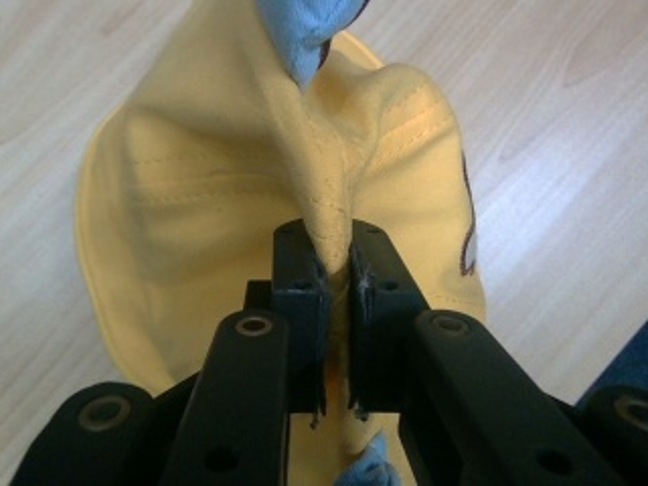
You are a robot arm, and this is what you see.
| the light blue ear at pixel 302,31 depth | 0.09 m |
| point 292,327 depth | 0.08 m |
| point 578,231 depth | 0.27 m |
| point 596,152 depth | 0.27 m |
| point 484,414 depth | 0.06 m |
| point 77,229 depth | 0.24 m |
